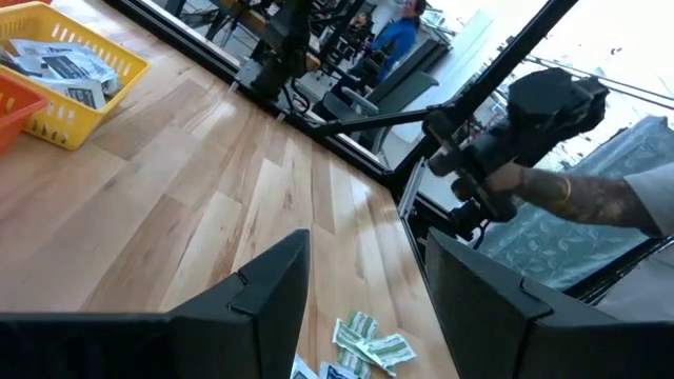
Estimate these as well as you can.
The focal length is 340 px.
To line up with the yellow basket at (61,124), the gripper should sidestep left.
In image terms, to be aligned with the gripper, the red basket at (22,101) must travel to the right.
